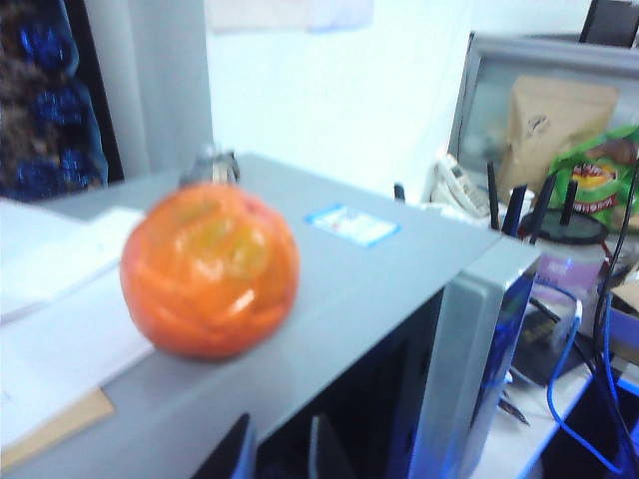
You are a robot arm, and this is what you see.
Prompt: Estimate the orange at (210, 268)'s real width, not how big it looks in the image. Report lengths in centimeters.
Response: The orange at (210, 268): about 7.2 centimeters.

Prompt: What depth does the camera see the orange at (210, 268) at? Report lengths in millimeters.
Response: The camera is 174 millimeters from the orange at (210, 268).

